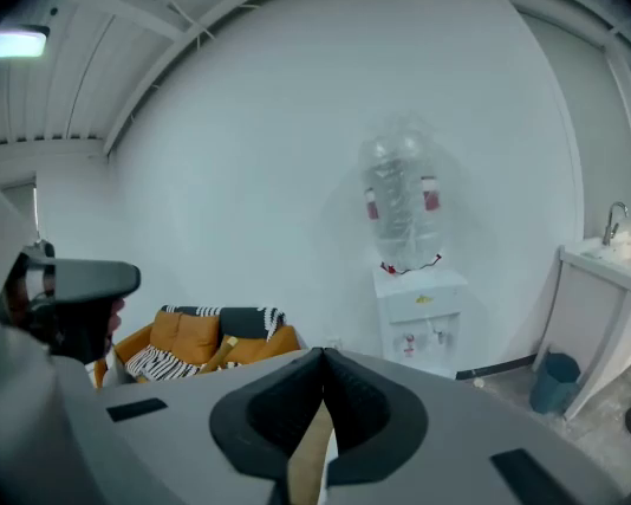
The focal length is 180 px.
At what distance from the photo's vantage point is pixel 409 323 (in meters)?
0.518

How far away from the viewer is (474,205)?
23.19 inches

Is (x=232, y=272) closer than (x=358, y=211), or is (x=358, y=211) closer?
(x=358, y=211)

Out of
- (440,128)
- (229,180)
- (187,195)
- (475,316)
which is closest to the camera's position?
(440,128)

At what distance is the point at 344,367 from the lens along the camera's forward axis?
8.0cm

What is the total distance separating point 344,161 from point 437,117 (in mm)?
456

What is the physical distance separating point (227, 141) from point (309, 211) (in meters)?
0.666

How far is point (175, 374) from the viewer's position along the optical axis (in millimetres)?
880

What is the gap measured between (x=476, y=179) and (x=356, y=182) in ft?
1.733

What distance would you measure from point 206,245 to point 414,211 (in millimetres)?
1230

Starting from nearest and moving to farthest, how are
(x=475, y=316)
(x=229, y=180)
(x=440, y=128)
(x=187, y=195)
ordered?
(x=440, y=128) < (x=475, y=316) < (x=229, y=180) < (x=187, y=195)

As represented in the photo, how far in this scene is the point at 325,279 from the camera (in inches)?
35.28

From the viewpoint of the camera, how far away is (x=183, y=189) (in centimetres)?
109.1

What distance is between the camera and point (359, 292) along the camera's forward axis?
84.9cm

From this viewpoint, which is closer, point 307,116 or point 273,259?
point 307,116

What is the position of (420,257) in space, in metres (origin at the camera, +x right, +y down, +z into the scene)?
(0.343, 0.013, 0.532)

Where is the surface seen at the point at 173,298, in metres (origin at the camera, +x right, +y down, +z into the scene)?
(-1.378, 0.429, 1.439)

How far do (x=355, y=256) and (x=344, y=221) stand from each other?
166mm

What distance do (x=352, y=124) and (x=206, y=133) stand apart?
3.022ft

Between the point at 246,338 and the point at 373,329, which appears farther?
the point at 246,338

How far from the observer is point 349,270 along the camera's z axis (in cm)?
84.2

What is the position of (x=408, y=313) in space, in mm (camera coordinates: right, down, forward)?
(292, 192, 501)

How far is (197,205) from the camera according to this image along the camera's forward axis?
1.075 m
